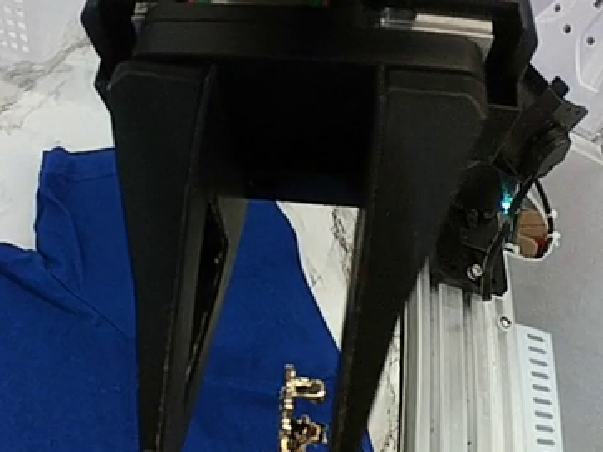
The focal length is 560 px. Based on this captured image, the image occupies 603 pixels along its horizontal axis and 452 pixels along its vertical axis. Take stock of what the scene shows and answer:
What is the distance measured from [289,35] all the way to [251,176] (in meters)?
0.05

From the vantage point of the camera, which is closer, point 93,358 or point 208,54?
point 208,54

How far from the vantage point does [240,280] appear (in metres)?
0.35

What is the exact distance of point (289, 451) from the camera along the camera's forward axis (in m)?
0.10

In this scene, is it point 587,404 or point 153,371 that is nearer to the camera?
point 153,371

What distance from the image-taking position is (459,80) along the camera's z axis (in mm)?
104

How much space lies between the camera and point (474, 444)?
34.2 centimetres

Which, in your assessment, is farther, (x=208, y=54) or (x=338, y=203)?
(x=338, y=203)

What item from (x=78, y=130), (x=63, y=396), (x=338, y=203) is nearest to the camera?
(x=338, y=203)

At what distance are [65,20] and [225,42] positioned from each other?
32.9 cm

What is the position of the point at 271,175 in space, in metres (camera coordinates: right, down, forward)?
(-0.008, -0.013, 0.149)

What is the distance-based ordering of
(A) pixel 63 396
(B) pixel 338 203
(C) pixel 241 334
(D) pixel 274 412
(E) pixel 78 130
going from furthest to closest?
(E) pixel 78 130, (C) pixel 241 334, (D) pixel 274 412, (A) pixel 63 396, (B) pixel 338 203

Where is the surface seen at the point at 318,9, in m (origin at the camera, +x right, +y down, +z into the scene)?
(0.004, -0.046, 0.112)

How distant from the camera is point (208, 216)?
12.4 cm

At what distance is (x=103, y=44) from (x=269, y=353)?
0.24m

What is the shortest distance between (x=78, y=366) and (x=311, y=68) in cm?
23.6

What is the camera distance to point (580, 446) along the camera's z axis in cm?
36.7

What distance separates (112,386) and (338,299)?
159 mm

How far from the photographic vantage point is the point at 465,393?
0.36 m

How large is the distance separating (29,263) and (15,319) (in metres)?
0.03

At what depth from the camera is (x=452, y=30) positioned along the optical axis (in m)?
0.12

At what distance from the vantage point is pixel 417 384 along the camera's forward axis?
1.174ft

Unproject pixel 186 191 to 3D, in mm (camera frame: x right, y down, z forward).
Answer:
(-22, -6, 104)
